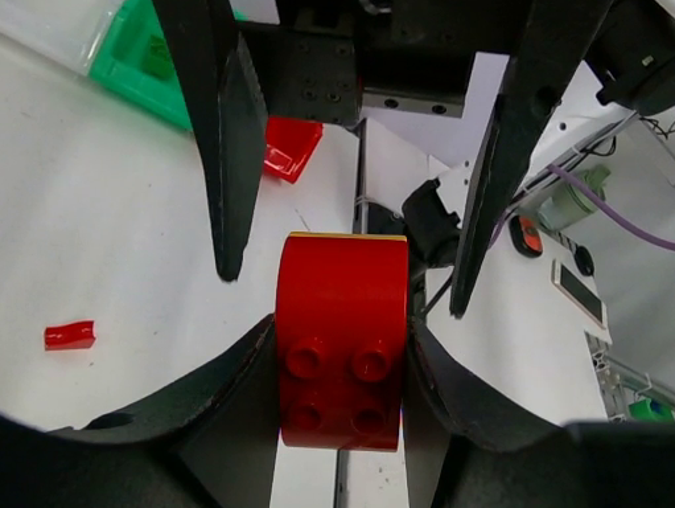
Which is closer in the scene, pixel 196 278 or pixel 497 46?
pixel 497 46

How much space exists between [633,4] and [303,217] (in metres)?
0.402

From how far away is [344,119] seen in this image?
0.218 metres

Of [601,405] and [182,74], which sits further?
[601,405]

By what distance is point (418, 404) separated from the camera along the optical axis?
0.095 m

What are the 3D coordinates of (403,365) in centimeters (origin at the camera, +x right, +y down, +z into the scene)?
(1.6, 2.7, 12.4)

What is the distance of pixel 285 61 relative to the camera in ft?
0.639

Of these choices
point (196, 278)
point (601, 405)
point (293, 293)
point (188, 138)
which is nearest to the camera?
point (293, 293)

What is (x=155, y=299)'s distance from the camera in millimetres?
473

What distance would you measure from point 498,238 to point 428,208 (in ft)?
1.305

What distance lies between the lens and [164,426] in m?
0.071

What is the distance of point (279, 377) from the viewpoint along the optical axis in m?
0.129

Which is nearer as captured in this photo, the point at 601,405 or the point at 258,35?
the point at 258,35

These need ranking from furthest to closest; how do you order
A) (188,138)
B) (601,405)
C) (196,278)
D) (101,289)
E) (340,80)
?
(601,405) > (188,138) > (196,278) > (101,289) > (340,80)

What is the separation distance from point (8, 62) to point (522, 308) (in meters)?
0.758

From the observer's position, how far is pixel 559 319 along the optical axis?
2.938ft

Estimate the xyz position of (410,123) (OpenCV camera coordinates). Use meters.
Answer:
(0.122, -0.217, 0.861)

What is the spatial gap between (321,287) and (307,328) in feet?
0.035

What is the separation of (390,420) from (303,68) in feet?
0.435

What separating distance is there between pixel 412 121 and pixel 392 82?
674 millimetres

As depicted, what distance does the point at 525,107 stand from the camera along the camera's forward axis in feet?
0.505

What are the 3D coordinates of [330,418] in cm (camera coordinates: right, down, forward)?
(-0.2, 4.2, 13.1)

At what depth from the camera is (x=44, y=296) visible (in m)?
0.419
